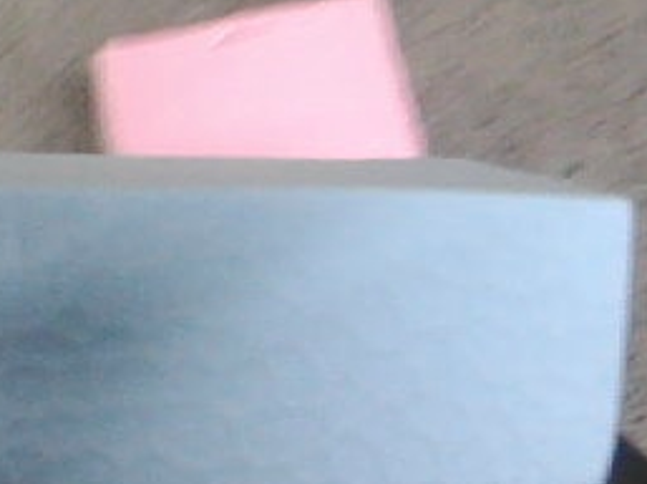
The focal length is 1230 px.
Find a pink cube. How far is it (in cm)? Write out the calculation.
Pixel: (293, 81)
Opposite edges: (94, 74), (406, 74)
Apparent size = 406 - 94 = 312 px
Real size ≈ 6.6 cm
Depth = focal length · real size / apparent size = 1230 · 6.6 / 312 = 26.0 cm
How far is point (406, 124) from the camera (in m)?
0.257
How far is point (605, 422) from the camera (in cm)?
9.6
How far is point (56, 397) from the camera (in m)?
0.092
